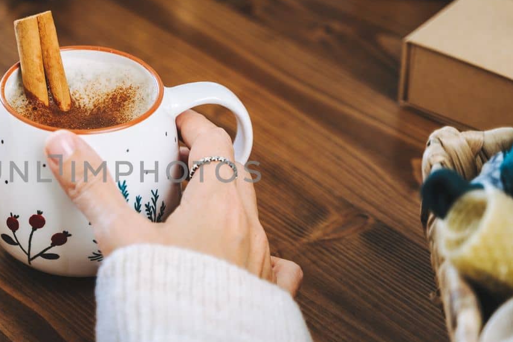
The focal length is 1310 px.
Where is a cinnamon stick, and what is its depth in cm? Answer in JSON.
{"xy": [53, 61], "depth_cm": 65.7}
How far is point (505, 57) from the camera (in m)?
0.75
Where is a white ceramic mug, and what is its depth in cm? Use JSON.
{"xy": [119, 146], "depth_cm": 62.3}
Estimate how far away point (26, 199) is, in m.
0.63
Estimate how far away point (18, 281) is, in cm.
67.8
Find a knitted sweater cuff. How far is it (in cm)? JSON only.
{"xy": [197, 309], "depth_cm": 57.6}
